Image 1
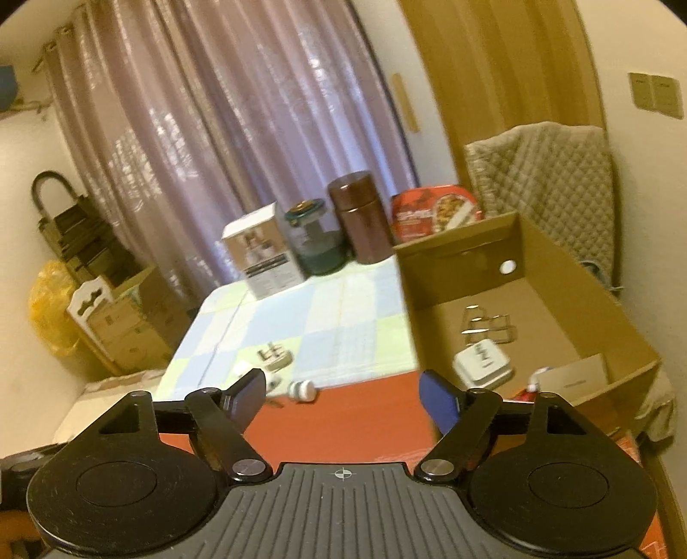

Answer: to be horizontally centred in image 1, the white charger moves left.
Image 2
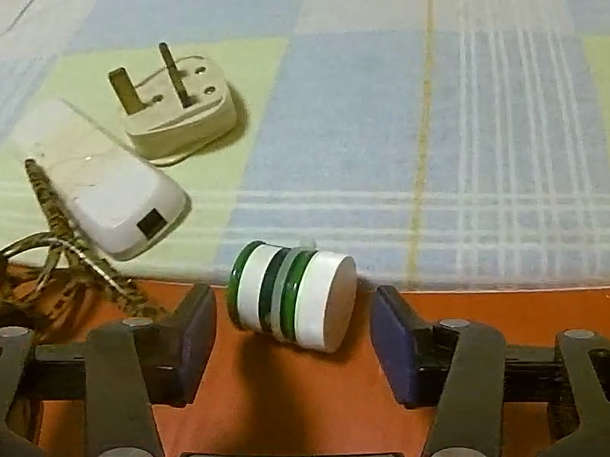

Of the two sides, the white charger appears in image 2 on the left.
